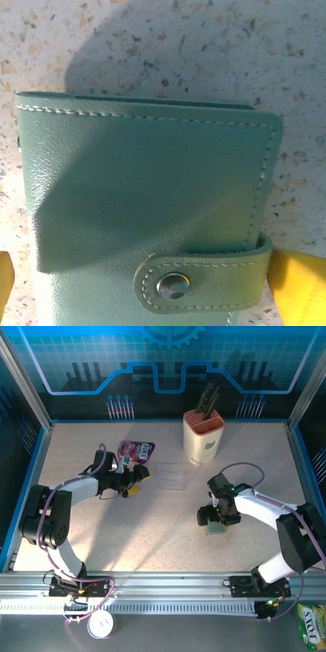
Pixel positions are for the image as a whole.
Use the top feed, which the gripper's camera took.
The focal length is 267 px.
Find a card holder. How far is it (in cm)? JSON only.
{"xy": [148, 203], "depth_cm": 7.8}
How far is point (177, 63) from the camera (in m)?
0.082
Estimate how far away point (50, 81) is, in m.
0.089
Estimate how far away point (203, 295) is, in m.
0.083
